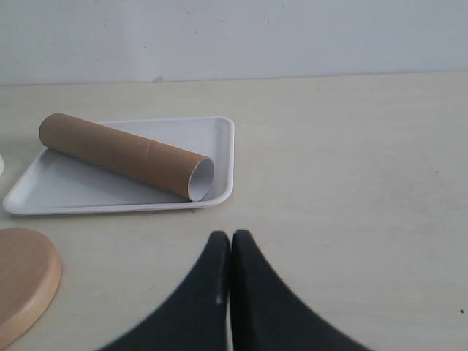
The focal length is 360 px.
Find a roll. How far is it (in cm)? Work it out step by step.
Position in the image: (156, 164)
Edges: (119, 173), (133, 134)
Apparent size = √((133 − 119)² + (173 − 134)²) = 41 px
True size ≈ 4.8 cm
Distance from the camera = focal length × true size / apparent size = 360 × 4.8 / 41 = 42.1 cm
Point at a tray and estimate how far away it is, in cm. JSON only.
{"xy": [59, 184], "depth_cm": 44.9}
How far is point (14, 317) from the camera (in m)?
0.286
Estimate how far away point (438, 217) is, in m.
0.355
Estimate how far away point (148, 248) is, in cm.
35.5
